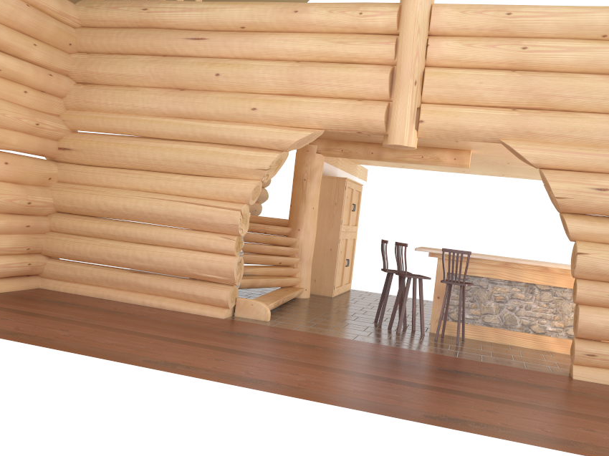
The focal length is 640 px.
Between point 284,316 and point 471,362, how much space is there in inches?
116

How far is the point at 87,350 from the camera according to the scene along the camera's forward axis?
620 centimetres

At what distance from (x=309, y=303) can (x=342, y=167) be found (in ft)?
14.9

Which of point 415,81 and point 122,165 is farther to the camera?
point 122,165

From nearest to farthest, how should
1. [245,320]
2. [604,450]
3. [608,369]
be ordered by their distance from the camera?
1. [604,450]
2. [608,369]
3. [245,320]

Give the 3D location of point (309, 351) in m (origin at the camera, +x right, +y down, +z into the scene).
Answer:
(0.05, 1.43, 7.36)

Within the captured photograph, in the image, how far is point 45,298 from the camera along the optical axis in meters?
8.81

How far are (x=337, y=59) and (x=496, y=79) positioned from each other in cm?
210

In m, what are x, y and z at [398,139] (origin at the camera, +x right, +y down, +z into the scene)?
(1.21, -1.14, 8.17)

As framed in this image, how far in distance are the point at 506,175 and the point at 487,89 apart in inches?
300

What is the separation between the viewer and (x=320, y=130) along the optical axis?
8.65 metres

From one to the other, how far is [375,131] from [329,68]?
105 cm

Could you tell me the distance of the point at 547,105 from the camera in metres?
7.88

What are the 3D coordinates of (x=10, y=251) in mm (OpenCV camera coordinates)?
(-4201, 338, 8973)

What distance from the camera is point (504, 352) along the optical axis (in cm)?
881

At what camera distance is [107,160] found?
951cm

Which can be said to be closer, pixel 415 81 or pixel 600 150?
pixel 600 150

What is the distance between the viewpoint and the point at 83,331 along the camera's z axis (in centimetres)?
703

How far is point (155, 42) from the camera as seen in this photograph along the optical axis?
9.27 meters

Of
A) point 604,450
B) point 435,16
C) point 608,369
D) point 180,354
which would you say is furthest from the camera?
point 435,16

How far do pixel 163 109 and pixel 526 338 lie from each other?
6.26 m

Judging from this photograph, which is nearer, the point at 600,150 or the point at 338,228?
the point at 600,150

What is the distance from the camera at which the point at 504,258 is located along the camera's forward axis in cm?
974
